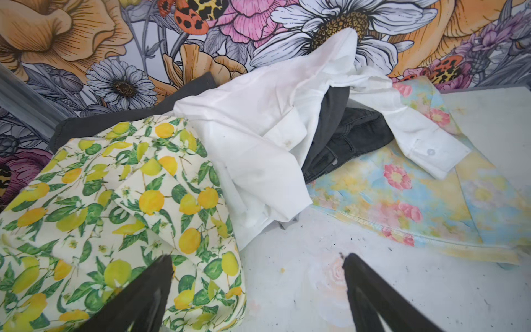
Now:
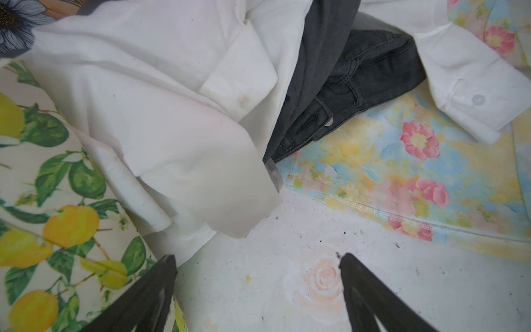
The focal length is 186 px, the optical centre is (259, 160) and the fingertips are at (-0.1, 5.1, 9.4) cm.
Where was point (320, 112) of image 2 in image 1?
[329, 154]
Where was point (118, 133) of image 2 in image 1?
[224, 155]
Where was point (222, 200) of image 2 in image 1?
[279, 195]
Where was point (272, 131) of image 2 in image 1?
[304, 161]
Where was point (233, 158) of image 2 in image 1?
[287, 170]
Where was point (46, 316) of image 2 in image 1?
[194, 243]
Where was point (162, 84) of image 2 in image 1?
[246, 132]
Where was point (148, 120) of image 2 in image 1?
[242, 149]
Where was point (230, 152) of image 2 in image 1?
[286, 167]
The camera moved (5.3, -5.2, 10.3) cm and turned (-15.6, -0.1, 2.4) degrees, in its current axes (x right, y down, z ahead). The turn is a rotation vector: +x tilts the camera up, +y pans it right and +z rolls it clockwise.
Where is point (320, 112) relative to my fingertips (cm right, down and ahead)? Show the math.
In image 1: (329, 154)
Lens distortion: small, but non-square pixels can throw off triangulation
Depth by eye ≈ 21.2 cm
Right of the camera ≈ 6.9 cm
Down from the camera ≈ -5.1 cm
From the fingertips = (right, down, depth) - fingertips = (6.9, -5.1, 21.2) - (-0.1, 5.1, 9.4) = (7.0, -10.2, 11.8) cm
Between the fingers? no
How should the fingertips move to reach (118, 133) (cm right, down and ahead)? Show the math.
In image 1: (224, 155)
Lens distortion: small
Without the rotation = (224, 155) rotated by (15.6, 0.1, -2.4) degrees = (221, 104)
Parallax in x = 221 - 118 = 103 px
Pixels from centre = 221 - 259 = -38 px
Depth = (focal length × move right - pixels from centre × move ahead) / parallax = (186 × 5.3 - (-38) × 10.3) / 103 = (985.8 - (-391.4)) / 103 = 1377.2 / 103 = 13.4 cm
Right of the camera ≈ -10.1 cm
Down from the camera ≈ -1.8 cm
From the fingertips = (right, down, depth) - fingertips = (-10.1, -1.8, 13.4) - (-0.1, 5.1, 9.4) = (-10.0, -6.9, 4.0) cm
Between the fingers? no
